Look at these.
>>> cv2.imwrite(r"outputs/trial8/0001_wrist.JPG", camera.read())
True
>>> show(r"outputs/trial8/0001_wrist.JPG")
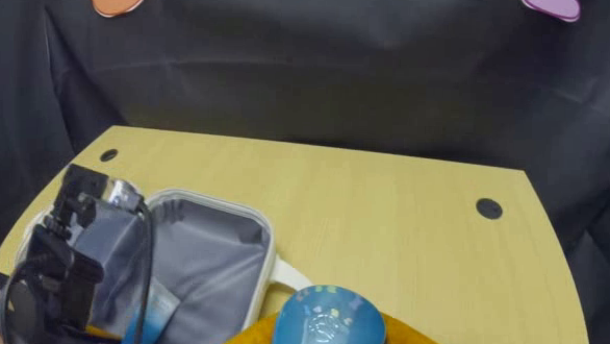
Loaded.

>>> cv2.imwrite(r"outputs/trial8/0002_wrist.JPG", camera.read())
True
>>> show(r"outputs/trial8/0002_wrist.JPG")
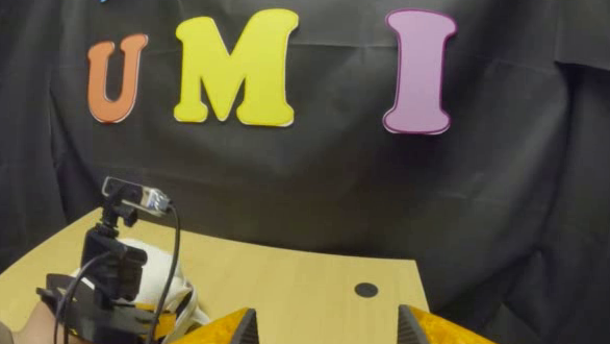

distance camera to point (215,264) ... 87.7 cm
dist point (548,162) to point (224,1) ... 102.0 cm
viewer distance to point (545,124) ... 74.3 cm
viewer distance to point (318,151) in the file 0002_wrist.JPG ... 86.1 cm
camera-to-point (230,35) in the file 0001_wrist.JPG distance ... 61.1 cm
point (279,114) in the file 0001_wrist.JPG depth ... 71.3 cm
